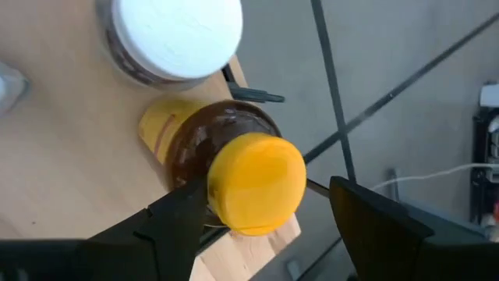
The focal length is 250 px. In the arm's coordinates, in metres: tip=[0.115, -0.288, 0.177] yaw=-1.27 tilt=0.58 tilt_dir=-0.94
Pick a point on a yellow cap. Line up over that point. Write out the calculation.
Yellow cap: pixel (258, 184)
Going straight down, the gripper lands at: (263, 181)
Error right in the image ≈ -0.003 m
Error up in the image ≈ -0.001 m
Image right, in the arm's axes = (cos(yaw), sin(yaw)) = (cos(-1.27), sin(-1.27)) = (0.296, -0.955)
Image up, in the arm's axes = (-sin(yaw), cos(yaw)) = (0.955, 0.296)
Move = error right × image right + error up × image up = -0.003 × (0.296, -0.955) + (-0.001) × (0.955, 0.296) = (-0.002, 0.003) m
New position = tip + move = (0.115, -0.288) + (-0.002, 0.003) = (0.113, -0.285) m
Distance to move = √((-0.002)² + 0.003²) = 0.004 m
Lined up before moving (within 0.02 m)? 0.004 < 0.02, so yes
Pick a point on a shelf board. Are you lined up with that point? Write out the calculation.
Shelf board: pixel (71, 156)
Going straight down, the gripper lands at: (263, 181)
Error right in the image ≈ -0.081 m
Error up in the image ≈ -0.007 m (measured parallel to the ground, though from here the point appears above the landing spot)
Image right, in the arm's axes = (cos(yaw), sin(yaw)) = (cos(-1.27), sin(-1.27)) = (0.296, -0.955)
Image up, in the arm's axes = (-sin(yaw), cos(yaw)) = (0.955, 0.296)
Move = error right × image right + error up × image up = -0.081 × (0.296, -0.955) + (-0.007) × (0.955, 0.296) = (-0.031, 0.075) m
New position = tip + move = (0.115, -0.288) + (-0.031, 0.075) = (0.084, -0.213) m
Distance to move = √((-0.031)² + 0.075²) = 0.081 m
Lined up (within 0.02 m)? 0.081 ≥ 0.02, so no
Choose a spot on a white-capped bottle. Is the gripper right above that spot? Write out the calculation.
White-capped bottle: pixel (175, 35)
Going straight down, the gripper lands at: (263, 181)
Error right in the image ≈ -0.034 m
Error up in the image ≈ 0.061 m
Image right, in the arm's axes = (cos(yaw), sin(yaw)) = (cos(-1.27), sin(-1.27)) = (0.296, -0.955)
Image up, in the arm's axes = (-sin(yaw), cos(yaw)) = (0.955, 0.296)
Move = error right × image right + error up × image up = -0.034 × (0.296, -0.955) + 0.061 × (0.955, 0.296) = (0.048, 0.051) m
New position = tip + move = (0.115, -0.288) + (0.048, 0.051) = (0.163, -0.237) m
Distance to move = √(0.048² + 0.051²) = 0.070 m
Lined up (within 0.02 m)? 0.070 ≥ 0.02, so no
